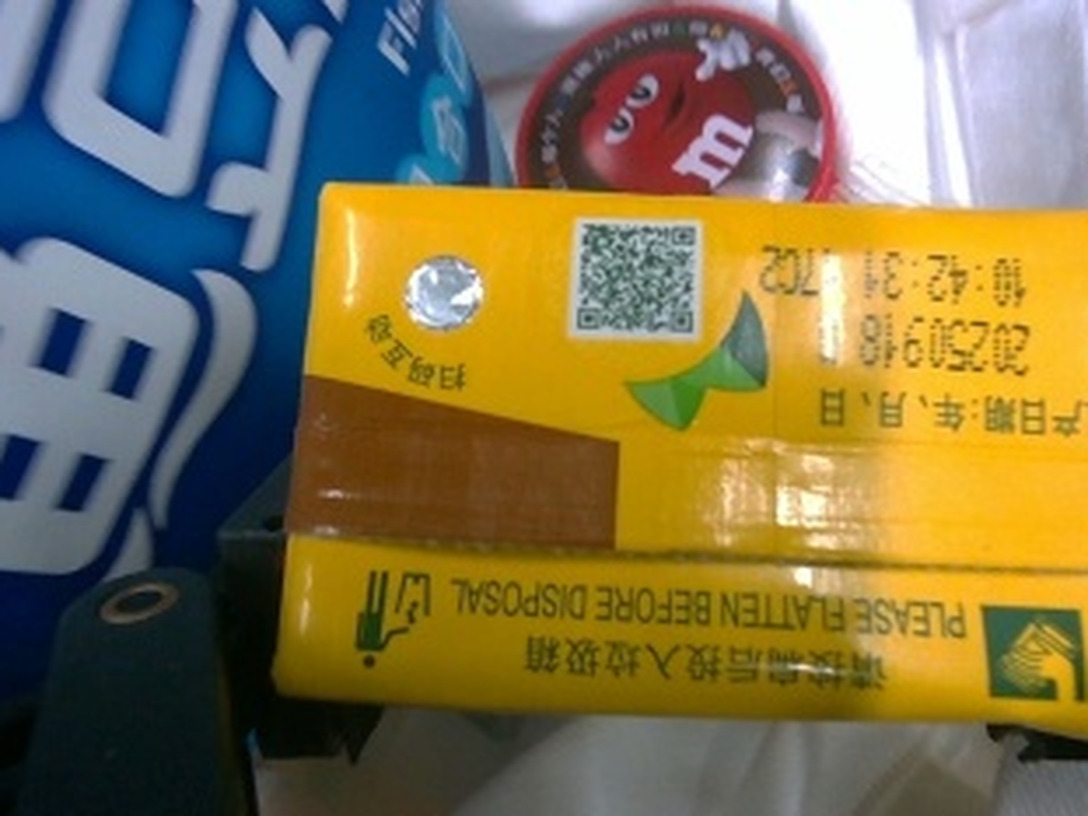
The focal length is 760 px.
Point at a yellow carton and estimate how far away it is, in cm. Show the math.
Position in the image: (718, 453)
Edge pixels: (716, 713), (742, 205)
Size in the image = sqrt((742 - 716)^2 + (713 - 205)^2) = 509 px
Actual size: about 4.7 cm
Distance from the camera = focal length * actual size / size in the image = 760 * 4.7 / 509 = 7.0 cm
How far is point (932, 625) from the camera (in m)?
0.066
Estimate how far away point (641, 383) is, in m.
0.070
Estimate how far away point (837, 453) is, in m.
0.068
